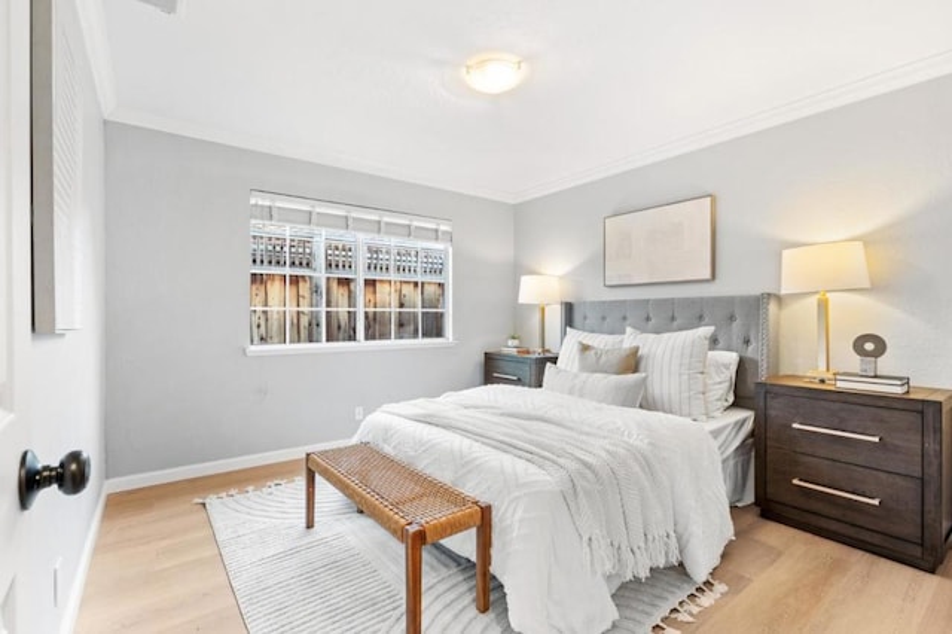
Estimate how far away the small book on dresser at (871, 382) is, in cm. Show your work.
Endpoints: (834, 380), (909, 385)
Actual size ≈ 38.0 cm
Size in the image = √((909 - 834)² + (385 - 380)²) = 75 px
Focal length ≈ 470 px
Depth = focal length × actual size / size in the image = 470 × 38.0 / 75 = 238.1 cm
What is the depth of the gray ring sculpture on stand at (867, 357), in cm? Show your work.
Endpoints: (870, 333), (870, 375)
Actual size ≈ 22.7 cm
Size in the image = 375 - 333 = 42 px
Depth = focal length × actual size / size in the image = 470 × 22.7 / 42 = 254.0 cm
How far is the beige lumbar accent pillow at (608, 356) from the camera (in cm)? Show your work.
Endpoints: (578, 356), (638, 360)
Actual size ≈ 39.6 cm
Size in the image = √((638 - 578)² + (360 - 356)²) = 60 px
Depth = focal length × actual size / size in the image = 470 × 39.6 / 60 = 310.2 cm
